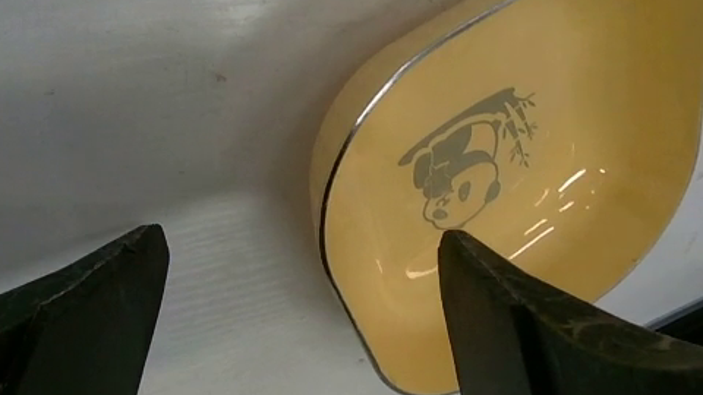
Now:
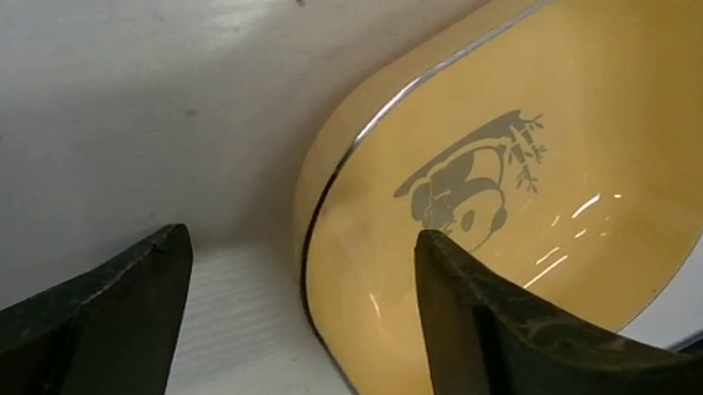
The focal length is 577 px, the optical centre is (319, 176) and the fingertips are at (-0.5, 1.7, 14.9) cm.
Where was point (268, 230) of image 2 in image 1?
[286, 192]
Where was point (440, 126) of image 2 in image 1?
[441, 100]
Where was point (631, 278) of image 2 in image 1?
[613, 248]
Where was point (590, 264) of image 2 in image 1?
[575, 235]
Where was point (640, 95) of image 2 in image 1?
[623, 77]
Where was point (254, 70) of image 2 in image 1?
[277, 40]
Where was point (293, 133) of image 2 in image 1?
[310, 99]
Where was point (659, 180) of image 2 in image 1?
[639, 159]
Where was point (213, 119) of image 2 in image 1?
[239, 83]
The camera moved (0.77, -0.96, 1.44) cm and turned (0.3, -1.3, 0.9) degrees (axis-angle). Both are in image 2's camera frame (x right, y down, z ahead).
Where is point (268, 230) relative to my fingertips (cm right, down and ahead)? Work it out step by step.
Match in image 1: (286, 192)
Lens distortion: small
With the camera's turn undone = (286, 192) rotated by (-0.3, 1.3, -0.9) degrees = (299, 195)
Disparity in y = 195 - 230 = -35 px
Pixels from centre = 195 - 176 = 19 px
Depth = (focal length × move down - pixels from centre × move ahead) / disparity = (577 × (-0.96) - 19 × 1.44) / (-35) = (-553.92 - 27.36) / (-35) = -581.28 / (-35) = 16.6 cm
Right of the camera = (x - centre x) × depth / focal length = (268 - 319) × 16.6 / 577 = -1.5 cm
Down from the camera = (y - centre y) × depth / focal length = (230 - 176) × 16.6 / 577 = 1.6 cm
Offset = (right, down, depth) - fingertips = (-1.5, 1.6, 16.6) - (-0.5, 1.7, 14.9) = (-1.0, -0.1, 1.7) cm
If I closed now, would that point be between the fingertips? maybe
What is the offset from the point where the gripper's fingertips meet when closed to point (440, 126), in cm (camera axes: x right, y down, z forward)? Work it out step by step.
Match in image 1: (441, 100)
Lens distortion: small
With the camera's turn undone = (441, 100) rotated by (-0.3, 1.3, -0.9) degrees = (453, 101)
Disparity in y = 101 - 126 = -25 px
Pixels from centre = 101 - 176 = -75 px
Depth = (focal length × move down - pixels from centre × move ahead) / disparity = (577 × (-0.96) - (-75) × 1.44) / (-25) = (-553.92 - (-108)) / (-25) = -445.92 / (-25) = 17.8 cm
Right of the camera = (x - centre x) × depth / focal length = (440 - 319) × 17.8 / 577 = 3.7 cm
Down from the camera = (y - centre y) × depth / focal length = (126 - 176) × 17.8 / 577 = -1.5 cm
Offset = (right, down, depth) - fingertips = (3.7, -1.5, 17.8) - (-0.5, 1.7, 14.9) = (4.2, -3.2, 2.9) cm
If I closed now, would that point be between the fingertips? no
